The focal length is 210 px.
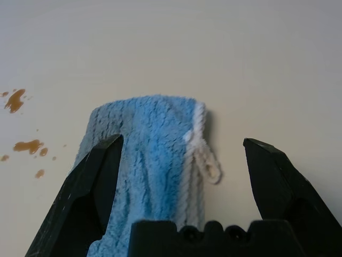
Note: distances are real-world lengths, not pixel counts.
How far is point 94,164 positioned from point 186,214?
0.09 m

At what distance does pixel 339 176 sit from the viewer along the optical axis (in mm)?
149

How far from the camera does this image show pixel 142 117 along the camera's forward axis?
19.9 centimetres

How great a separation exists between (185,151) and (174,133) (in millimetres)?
19

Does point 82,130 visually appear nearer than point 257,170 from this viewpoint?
No

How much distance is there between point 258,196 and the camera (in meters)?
0.10

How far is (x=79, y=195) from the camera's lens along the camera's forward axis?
0.237 feet

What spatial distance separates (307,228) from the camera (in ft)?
0.24

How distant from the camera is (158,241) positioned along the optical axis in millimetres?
58

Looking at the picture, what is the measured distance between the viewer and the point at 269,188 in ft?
0.31

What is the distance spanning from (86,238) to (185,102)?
0.14 metres

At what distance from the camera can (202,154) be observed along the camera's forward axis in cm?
17.4

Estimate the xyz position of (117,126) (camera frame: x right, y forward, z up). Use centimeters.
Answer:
(-4.9, 20.5, 0.2)

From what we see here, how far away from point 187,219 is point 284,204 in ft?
0.28

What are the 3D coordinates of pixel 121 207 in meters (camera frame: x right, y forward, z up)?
(-0.036, 0.164, -0.062)

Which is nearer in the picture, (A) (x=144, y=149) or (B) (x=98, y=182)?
(B) (x=98, y=182)

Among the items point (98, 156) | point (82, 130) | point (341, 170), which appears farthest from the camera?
point (82, 130)

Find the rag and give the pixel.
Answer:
[152, 171]
